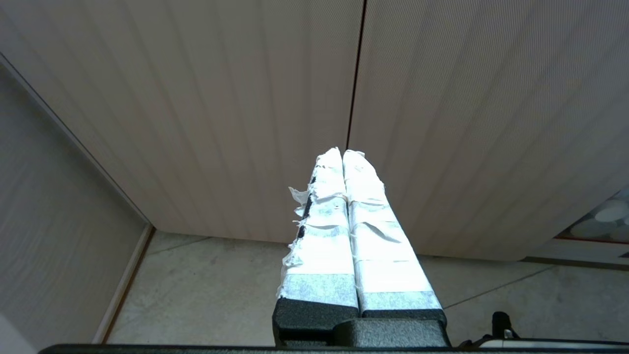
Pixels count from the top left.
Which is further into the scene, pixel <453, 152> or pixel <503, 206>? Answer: Pixel <503, 206> is deeper.
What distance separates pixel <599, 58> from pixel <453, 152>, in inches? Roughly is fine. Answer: The distance is about 7 inches.
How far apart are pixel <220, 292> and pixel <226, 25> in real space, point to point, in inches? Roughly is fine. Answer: Around 24 inches.
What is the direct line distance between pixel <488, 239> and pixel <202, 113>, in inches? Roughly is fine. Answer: Roughly 23 inches in a straight line.
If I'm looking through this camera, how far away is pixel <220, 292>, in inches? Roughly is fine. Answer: Maybe 29 inches.
